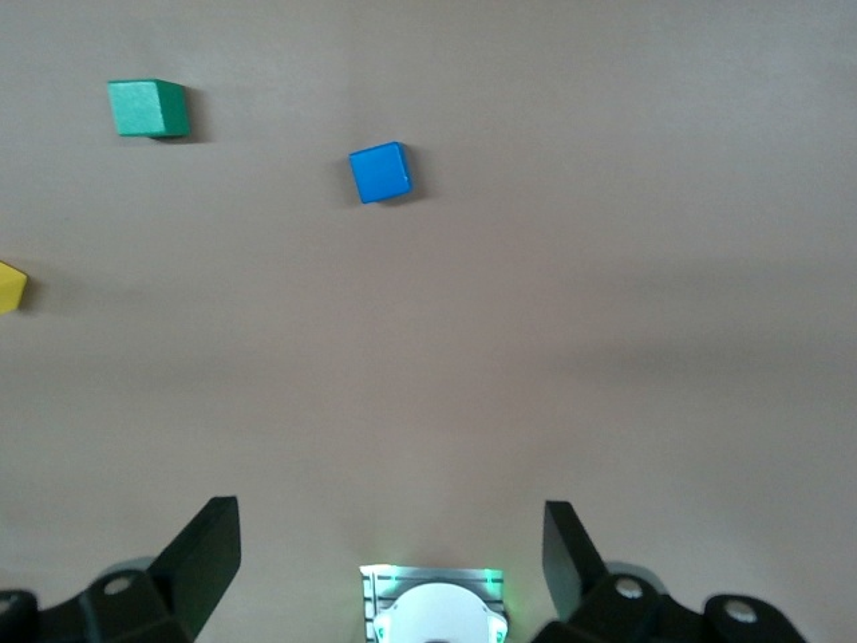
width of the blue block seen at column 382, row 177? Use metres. 0.053
